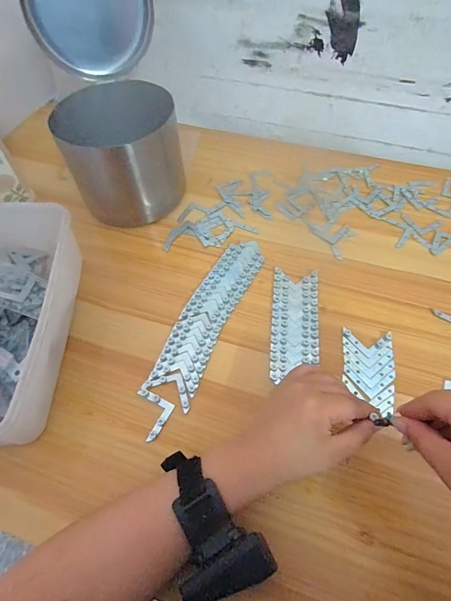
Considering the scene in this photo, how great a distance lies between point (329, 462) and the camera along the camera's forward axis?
0.946ft

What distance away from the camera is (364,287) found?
1.439 ft

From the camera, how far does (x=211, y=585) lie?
0.903 ft

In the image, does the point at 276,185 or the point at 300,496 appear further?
the point at 276,185

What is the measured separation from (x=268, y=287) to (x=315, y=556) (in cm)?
27.0

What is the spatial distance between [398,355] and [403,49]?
372mm

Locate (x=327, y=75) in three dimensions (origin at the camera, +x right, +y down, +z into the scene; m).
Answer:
(0.142, -0.312, 0.497)

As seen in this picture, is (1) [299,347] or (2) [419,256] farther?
(2) [419,256]

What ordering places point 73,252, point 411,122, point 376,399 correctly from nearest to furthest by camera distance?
point 376,399
point 73,252
point 411,122

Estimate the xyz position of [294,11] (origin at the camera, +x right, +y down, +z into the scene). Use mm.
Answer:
(87, -363, 451)

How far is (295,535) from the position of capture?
308mm

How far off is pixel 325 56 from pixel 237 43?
0.127 m

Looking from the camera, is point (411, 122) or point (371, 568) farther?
point (411, 122)

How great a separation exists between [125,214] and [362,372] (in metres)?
0.361

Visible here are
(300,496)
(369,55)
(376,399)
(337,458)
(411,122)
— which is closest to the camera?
(337,458)

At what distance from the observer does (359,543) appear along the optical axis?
30.4 cm

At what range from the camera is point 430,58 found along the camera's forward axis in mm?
439

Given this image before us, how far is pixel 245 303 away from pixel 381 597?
292 mm

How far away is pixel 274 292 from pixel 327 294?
64 millimetres

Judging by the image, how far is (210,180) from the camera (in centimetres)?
54.9

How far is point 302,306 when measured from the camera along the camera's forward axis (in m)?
0.423

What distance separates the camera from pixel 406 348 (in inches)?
15.40

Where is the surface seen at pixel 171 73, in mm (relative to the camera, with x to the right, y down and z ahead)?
(-82, -347, 550)
